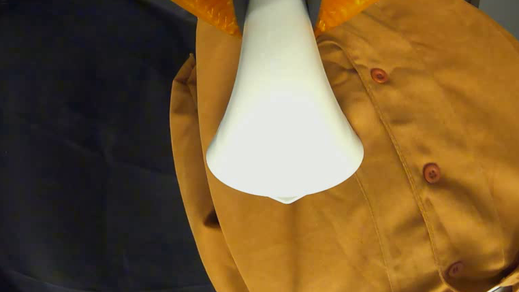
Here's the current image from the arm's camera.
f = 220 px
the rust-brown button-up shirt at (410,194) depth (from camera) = 13.5 cm
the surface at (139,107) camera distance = 58.2 cm
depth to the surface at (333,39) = 17.0 cm
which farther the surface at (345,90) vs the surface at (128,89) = the surface at (128,89)
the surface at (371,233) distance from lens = 14.3 cm
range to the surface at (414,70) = 15.0 cm
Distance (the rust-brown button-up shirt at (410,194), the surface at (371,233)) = 4.6 cm
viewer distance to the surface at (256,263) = 16.8 cm
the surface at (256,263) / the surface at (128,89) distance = 62.4 cm
